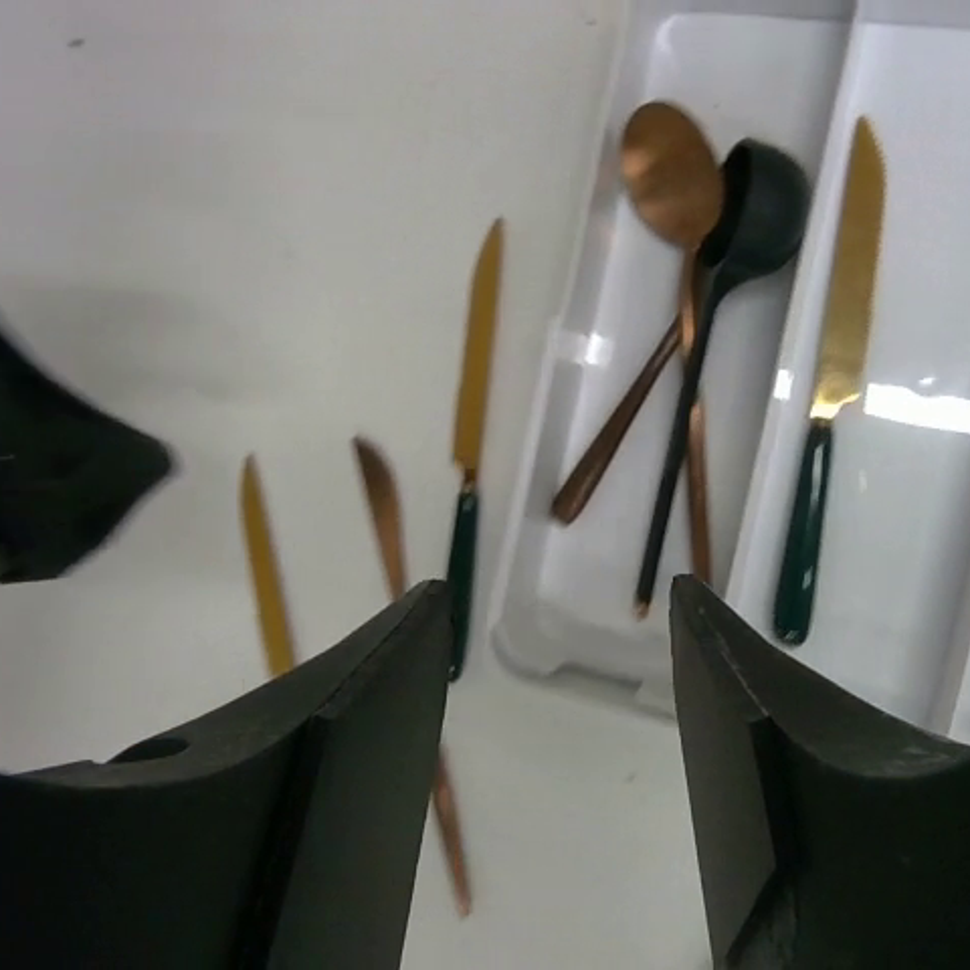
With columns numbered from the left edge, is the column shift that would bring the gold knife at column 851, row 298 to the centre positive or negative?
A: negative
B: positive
A: negative
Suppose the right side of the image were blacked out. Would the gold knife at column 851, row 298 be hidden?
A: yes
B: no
A: yes
